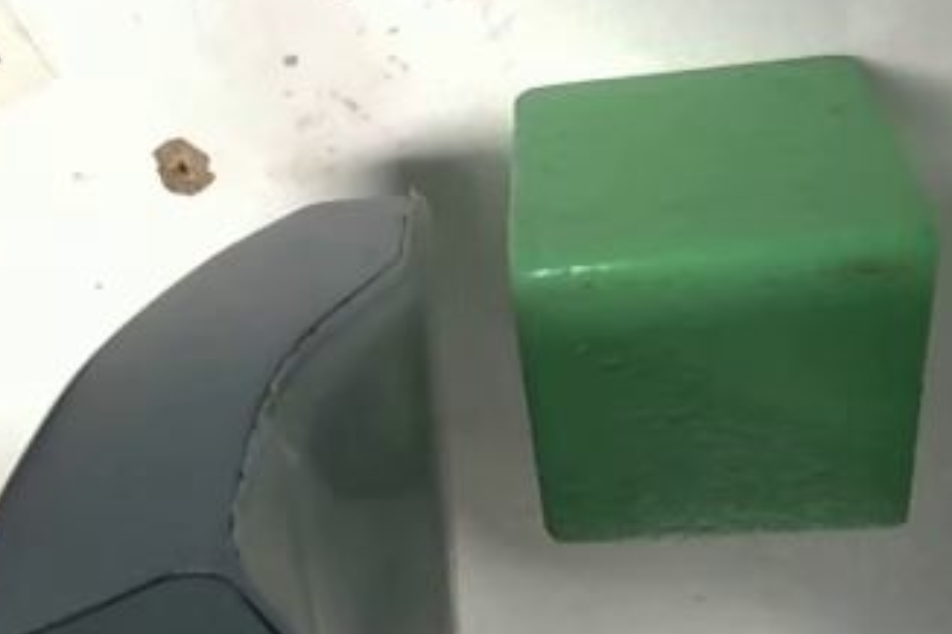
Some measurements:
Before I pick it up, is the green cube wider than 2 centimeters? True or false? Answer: true
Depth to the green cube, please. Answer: 10.8 centimeters
